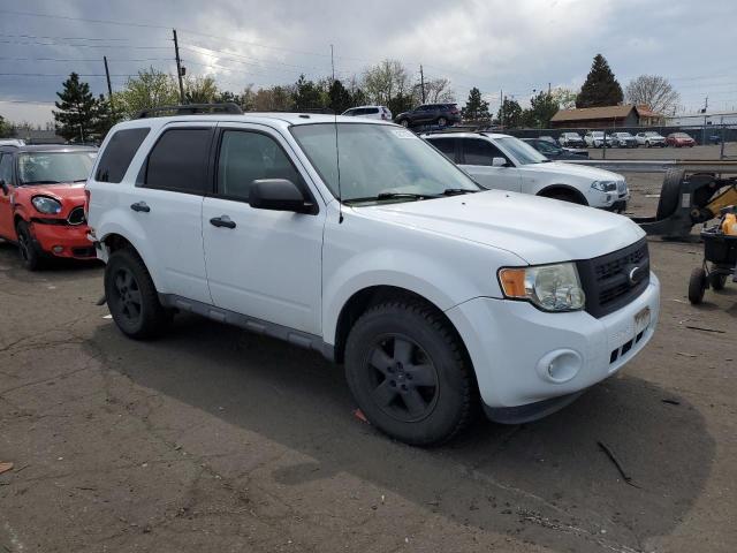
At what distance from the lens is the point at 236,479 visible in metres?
3.27

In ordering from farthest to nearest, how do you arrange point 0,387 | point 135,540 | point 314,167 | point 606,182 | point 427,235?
point 606,182 → point 0,387 → point 314,167 → point 427,235 → point 135,540

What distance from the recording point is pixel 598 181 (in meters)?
10.4

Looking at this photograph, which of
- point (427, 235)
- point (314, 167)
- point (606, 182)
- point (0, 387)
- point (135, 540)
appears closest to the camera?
point (135, 540)

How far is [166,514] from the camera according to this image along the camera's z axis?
2.98 m

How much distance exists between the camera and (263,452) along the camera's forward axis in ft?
11.6

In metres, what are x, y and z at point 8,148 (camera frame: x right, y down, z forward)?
(-5.84, -2.09, 9.91)

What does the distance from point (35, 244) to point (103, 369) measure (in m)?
4.49

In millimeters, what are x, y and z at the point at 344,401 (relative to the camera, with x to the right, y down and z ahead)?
(-163, 863, 4219)

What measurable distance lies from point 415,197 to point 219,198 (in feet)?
4.73

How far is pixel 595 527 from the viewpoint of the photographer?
281 cm

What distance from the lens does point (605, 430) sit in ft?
12.2

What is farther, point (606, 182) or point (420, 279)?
point (606, 182)

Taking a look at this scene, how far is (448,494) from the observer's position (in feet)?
10.1

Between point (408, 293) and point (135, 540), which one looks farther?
point (408, 293)

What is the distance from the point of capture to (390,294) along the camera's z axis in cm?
355

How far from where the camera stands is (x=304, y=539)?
9.11 feet

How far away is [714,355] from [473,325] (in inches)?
117

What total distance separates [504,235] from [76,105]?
65.0m

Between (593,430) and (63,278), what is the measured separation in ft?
23.7

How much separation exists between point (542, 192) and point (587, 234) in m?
7.51

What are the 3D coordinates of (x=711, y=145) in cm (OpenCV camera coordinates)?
(1482, -565, 2641)
